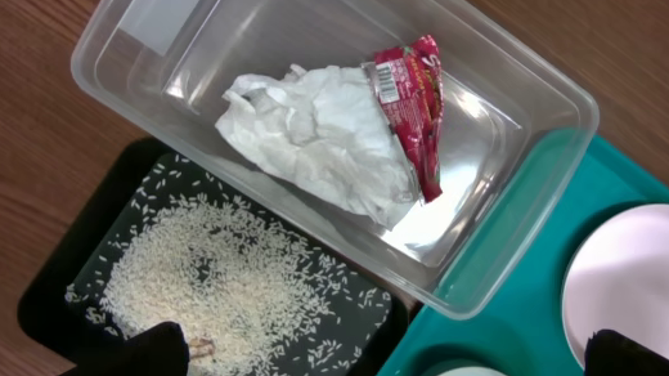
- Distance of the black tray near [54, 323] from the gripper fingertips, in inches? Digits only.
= 15.5
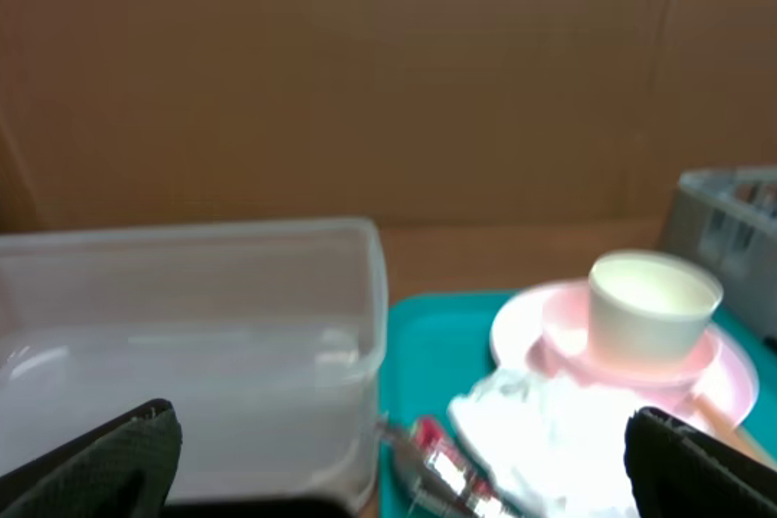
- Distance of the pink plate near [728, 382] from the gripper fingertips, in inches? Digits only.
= 13.2
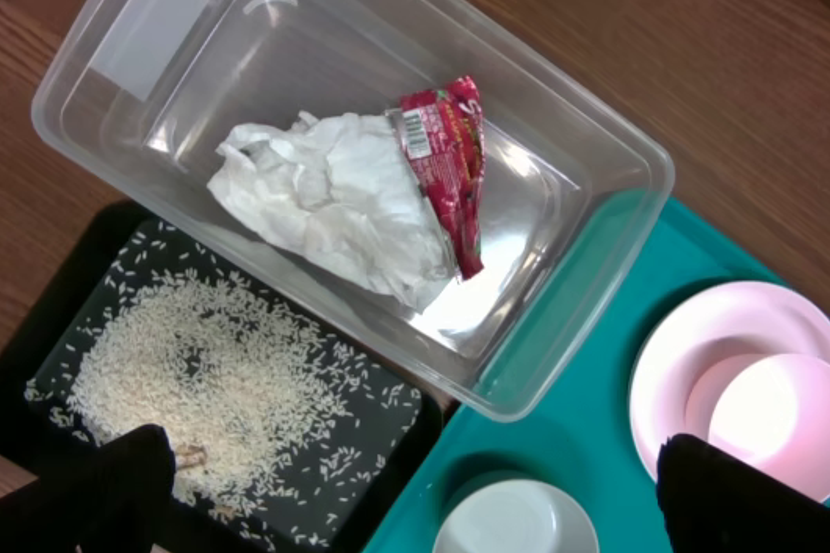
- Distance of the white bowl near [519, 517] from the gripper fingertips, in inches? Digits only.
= 13.7
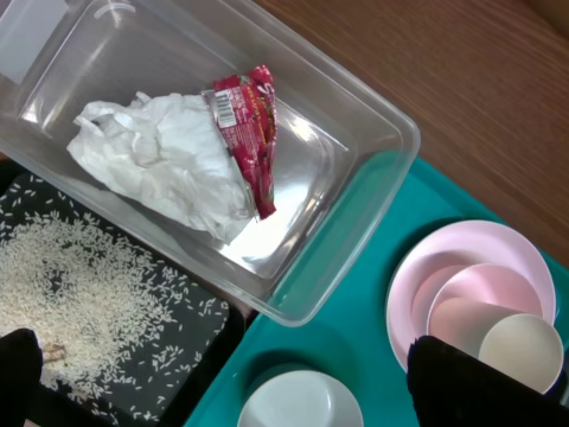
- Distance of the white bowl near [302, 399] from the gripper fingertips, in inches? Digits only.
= 13.7
